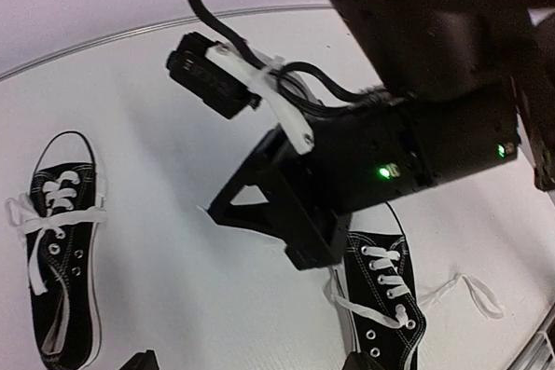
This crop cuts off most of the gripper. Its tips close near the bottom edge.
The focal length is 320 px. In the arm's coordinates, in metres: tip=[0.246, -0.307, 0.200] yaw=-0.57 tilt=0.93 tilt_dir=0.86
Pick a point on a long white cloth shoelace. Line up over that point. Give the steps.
Long white cloth shoelace: pixel (23, 217)
Spot straight below the gripper: (216, 358)
Gap right in the image ≈ -0.182 m
Gap up in the image ≈ 0.099 m
Image right, in the arm's axes = (cos(yaw), sin(yaw)) = (cos(-0.57), sin(-0.57)) = (0.842, -0.540)
Image up, in the arm's axes = (-sin(yaw), cos(yaw)) = (0.540, 0.842)
Move = gap right × image right + gap up × image up = -0.182 × (0.842, -0.540) + 0.099 × (0.540, 0.842) = (-0.100, 0.182) m
Goal = tip + move = (0.246, -0.307) + (-0.100, 0.182) = (0.146, -0.125) m
Length of the move = √((-0.100)² + 0.182²) = 0.208 m
Lined up to begin with (within 0.02 m)? 0.208 ≥ 0.02, so no
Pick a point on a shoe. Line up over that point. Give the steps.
Shoe: pixel (56, 217)
Spot straight below the gripper: (216, 358)
Gap right in the image ≈ -0.146 m
Gap up in the image ≈ 0.101 m
Image right, in the arm's axes = (cos(yaw), sin(yaw)) = (cos(-0.57), sin(-0.57)) = (0.842, -0.540)
Image up, in the arm's axes = (-sin(yaw), cos(yaw)) = (0.540, 0.842)
Move = gap right × image right + gap up × image up = -0.146 × (0.842, -0.540) + 0.101 × (0.540, 0.842) = (-0.068, 0.164) m
Goal = tip + move = (0.246, -0.307) + (-0.068, 0.164) = (0.178, -0.143) m
Length of the move = √((-0.068)² + 0.164²) = 0.178 m
Lined up to begin with (within 0.02 m)? 0.178 ≥ 0.02, so no
